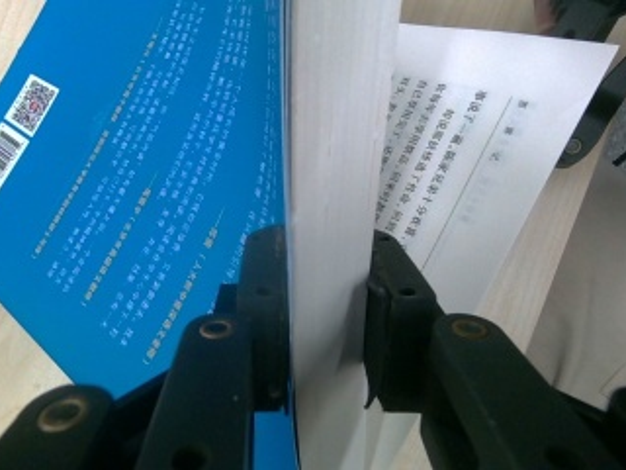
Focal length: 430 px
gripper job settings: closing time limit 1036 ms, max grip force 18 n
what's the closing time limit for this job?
the closing time limit is 1036 ms.

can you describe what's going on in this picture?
a black two-fingered gripper is closed around the pages of a thick book, with its covers spread out to either side. the book is over a light wood-look surface, and there's some dark equipment in the top right corner.

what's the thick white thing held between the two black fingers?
it's the block of pages of a book, seen edge-on.

Which is further into the scene, the surface at 357,134 or the surface at 513,220?
the surface at 513,220

Tell me the distance from the viewpoint to the surface at 495,42. Use centimetres.
14.6 centimeters

What's the depth to the surface at 607,224? Use centimetres.
30.9 centimeters

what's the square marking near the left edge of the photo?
a black and white qr code

Which is farther out, the blue cover near 104,177 or the printed page near 488,126?
the blue cover

